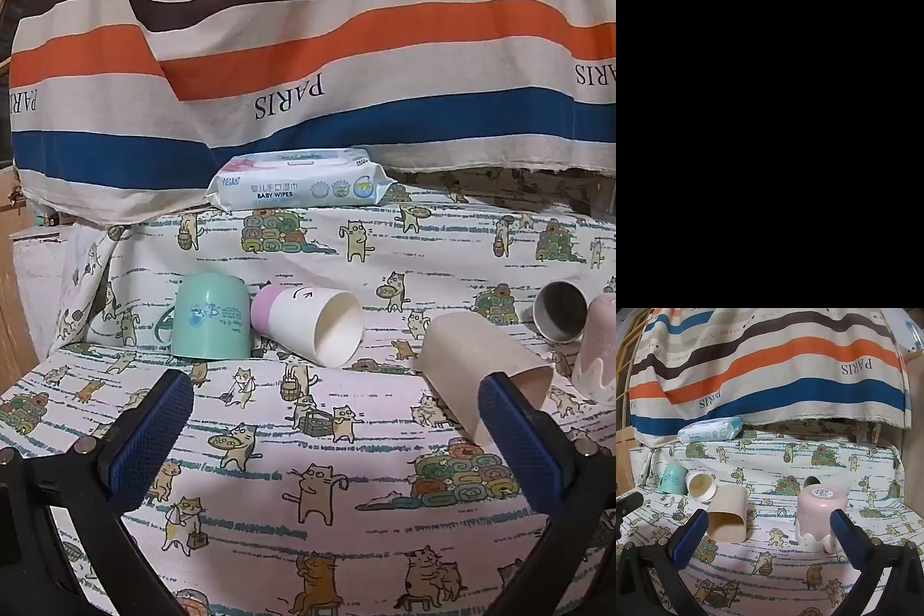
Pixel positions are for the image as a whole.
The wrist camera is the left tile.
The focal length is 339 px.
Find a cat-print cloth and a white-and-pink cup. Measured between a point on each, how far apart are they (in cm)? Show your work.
Cat-print cloth: pixel (335, 513), depth ≈ 16.7 cm
White-and-pink cup: pixel (312, 319), depth ≈ 30.5 cm
Difference in the image plane ≈ 10.5 cm
Depth difference = 30.5 - 16.7 = 13.8 cm
Total distance = √(difference in the image plane² + depth difference²) = √(10.5² + 13.8²) = 17.3 cm
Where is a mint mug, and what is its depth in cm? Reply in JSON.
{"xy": [207, 317], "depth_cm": 32.3}
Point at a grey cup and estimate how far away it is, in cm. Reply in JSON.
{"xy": [560, 311], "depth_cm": 39.5}
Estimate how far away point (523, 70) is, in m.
0.33
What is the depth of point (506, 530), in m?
0.14
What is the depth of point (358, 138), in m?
0.44
